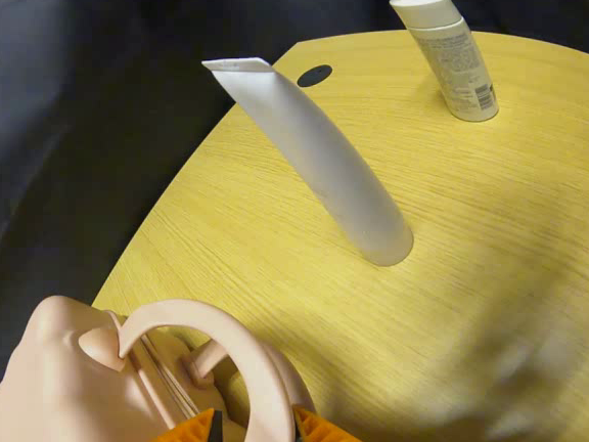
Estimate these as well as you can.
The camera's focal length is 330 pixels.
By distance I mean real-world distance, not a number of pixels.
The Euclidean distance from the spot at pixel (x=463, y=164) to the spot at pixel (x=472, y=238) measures seventy-seven millimetres.
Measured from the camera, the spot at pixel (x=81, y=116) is three hundred sixty-seven millimetres away.
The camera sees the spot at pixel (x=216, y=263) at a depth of three hundred twenty-eight millimetres.
